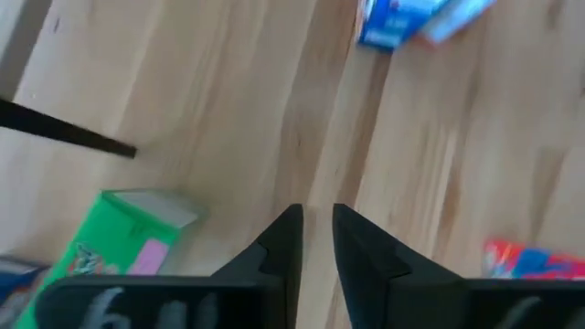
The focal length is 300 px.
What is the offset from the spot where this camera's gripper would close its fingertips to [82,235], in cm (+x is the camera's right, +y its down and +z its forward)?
(-11.0, 1.3, 2.8)

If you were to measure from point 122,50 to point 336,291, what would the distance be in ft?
0.953

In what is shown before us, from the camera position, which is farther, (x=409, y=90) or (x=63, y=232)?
(x=409, y=90)

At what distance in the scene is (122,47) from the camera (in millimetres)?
262

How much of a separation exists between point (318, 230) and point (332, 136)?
0.089 meters

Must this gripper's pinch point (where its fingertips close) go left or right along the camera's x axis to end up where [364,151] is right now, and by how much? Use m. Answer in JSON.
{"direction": "right", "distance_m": 0.057}

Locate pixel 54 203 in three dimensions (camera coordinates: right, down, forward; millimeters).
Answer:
(-199, 30, 243)

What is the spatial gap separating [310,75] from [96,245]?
22.2 centimetres

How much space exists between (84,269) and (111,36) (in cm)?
21.6

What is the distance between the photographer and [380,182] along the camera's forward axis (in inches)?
11.28

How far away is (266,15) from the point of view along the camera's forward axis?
11.16 inches

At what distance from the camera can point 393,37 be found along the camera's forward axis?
0.269 meters

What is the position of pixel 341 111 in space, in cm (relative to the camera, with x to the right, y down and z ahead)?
(4.5, -5.5, 28.7)

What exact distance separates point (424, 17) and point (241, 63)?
0.524ft

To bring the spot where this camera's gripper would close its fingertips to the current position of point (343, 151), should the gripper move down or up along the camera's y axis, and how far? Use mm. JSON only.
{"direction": "up", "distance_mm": 35}

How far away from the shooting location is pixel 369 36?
275 millimetres

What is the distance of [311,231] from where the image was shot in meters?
0.273

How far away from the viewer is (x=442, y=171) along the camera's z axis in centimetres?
29.7

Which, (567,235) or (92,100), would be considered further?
(567,235)

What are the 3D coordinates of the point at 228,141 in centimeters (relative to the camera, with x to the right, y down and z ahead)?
(-6.0, -2.4, 26.9)

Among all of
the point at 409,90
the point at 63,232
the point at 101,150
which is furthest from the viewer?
the point at 409,90

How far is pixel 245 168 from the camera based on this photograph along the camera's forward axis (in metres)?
0.269

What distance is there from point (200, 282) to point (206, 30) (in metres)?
0.287

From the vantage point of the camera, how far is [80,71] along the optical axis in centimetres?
25.5

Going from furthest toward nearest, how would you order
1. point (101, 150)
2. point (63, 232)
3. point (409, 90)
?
point (409, 90), point (63, 232), point (101, 150)

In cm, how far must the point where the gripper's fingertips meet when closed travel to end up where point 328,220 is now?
17.1

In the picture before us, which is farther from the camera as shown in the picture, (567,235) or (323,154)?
(567,235)
